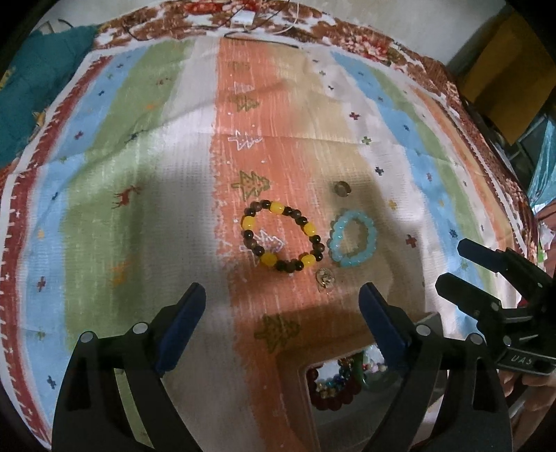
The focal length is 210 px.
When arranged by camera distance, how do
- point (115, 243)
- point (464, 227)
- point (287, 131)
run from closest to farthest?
point (115, 243), point (287, 131), point (464, 227)

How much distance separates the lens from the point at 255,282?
18.7cm

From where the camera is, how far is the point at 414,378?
0.04 m

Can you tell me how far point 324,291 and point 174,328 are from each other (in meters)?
0.15

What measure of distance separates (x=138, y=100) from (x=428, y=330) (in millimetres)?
415

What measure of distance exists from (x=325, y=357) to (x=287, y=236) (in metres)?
0.12

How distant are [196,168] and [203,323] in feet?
0.53

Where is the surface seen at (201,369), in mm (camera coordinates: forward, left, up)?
(143, 68, -117)

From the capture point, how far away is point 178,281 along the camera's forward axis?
6.63 inches

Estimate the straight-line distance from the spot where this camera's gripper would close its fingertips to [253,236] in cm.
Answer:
8.3

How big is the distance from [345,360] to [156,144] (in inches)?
12.32

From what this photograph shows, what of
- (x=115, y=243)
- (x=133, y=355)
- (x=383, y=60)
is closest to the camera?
(x=133, y=355)

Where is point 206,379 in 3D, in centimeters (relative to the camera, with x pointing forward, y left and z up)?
(14.0, 6.4, -12.6)

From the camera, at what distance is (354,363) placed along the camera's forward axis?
0.563 ft

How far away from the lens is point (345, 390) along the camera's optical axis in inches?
6.31

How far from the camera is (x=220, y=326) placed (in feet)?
0.54

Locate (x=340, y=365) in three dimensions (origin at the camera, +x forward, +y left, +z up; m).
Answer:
(0.171, -0.056, -0.131)

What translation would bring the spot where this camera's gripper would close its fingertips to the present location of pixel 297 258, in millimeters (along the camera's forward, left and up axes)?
(77, -15, 7)

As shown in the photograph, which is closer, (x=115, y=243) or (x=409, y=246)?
(x=115, y=243)

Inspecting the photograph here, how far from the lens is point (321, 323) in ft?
0.62

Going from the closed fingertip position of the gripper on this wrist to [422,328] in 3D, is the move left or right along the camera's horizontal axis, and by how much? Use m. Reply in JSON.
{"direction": "right", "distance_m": 0.059}

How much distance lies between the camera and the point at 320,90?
13.62 inches

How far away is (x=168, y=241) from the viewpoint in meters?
0.18

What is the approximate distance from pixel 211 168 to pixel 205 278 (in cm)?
12.1

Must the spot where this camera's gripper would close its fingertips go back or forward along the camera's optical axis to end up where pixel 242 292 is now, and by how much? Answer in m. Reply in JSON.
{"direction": "forward", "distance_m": 0.049}

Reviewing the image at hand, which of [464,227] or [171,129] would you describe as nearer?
[171,129]

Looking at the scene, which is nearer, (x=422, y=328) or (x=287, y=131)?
(x=422, y=328)
